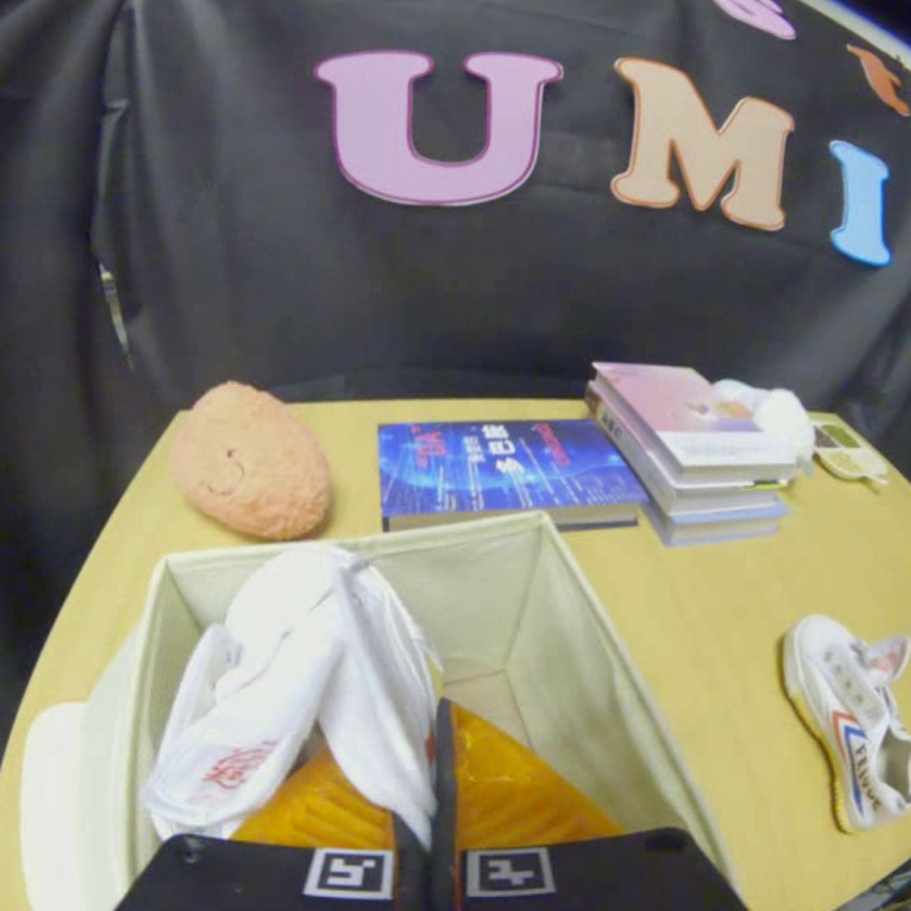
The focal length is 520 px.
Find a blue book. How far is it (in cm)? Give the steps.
Position in the image: (464, 471)
Endpoints: (380, 475), (632, 473)
Size in the image = sqrt((632 - 380)^2 + (475 - 473)^2) = 252 px
Actual size: about 25.4 cm
Distance from the camera = focal length * actual size / size in the image = 520 * 25.4 / 252 = 52.4 cm
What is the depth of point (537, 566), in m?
0.274
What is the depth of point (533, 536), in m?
0.262
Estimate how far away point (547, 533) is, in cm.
25.5
